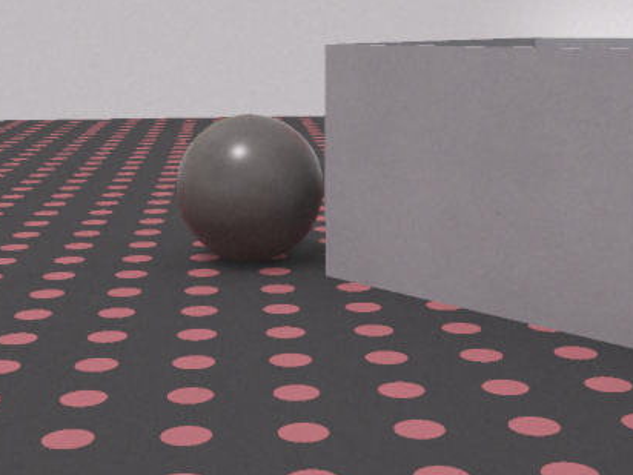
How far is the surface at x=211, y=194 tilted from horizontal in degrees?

approx. 88°

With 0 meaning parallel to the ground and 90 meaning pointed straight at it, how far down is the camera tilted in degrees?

approx. 12°

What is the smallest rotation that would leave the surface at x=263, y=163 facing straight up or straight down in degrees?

approx. 63°

